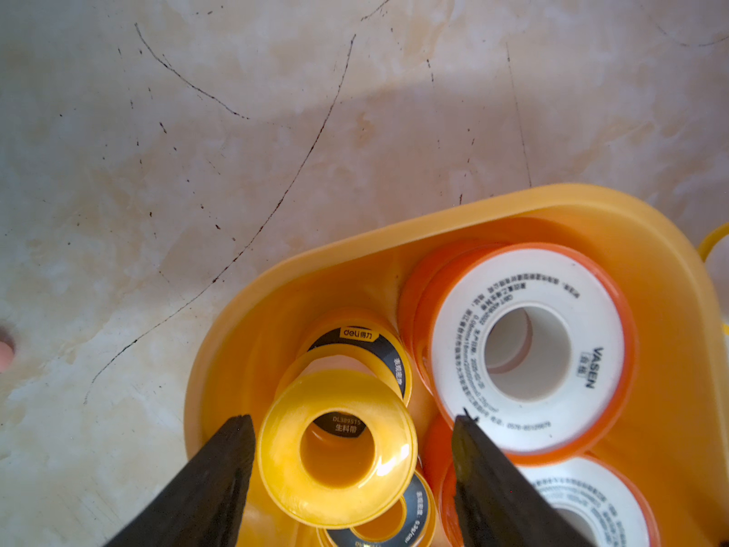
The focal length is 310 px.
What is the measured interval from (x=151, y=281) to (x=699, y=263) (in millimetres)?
204

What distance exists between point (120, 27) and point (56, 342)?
0.138m

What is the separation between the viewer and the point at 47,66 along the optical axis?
122mm

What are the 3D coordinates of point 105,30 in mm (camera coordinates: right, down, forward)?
(-114, -100, 124)

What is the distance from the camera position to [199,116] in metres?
0.132

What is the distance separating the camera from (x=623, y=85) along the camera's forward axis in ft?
0.484

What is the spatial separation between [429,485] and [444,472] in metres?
0.012

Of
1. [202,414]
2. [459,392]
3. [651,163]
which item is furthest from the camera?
[651,163]

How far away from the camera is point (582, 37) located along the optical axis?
5.67 inches

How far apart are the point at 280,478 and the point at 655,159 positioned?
0.208 meters

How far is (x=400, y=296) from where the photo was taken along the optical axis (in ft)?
0.476

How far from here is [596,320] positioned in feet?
0.351

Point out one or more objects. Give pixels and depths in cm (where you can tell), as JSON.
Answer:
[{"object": "yellow tape spool", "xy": [288, 454], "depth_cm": 10.2}, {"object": "box", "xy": [263, 323]}]

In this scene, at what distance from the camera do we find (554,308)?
0.106 meters

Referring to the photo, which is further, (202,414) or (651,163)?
(651,163)

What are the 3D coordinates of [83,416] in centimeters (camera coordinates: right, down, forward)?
(-13.6, 6.5, 14.1)

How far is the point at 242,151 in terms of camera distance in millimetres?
135

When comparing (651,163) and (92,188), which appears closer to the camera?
(92,188)
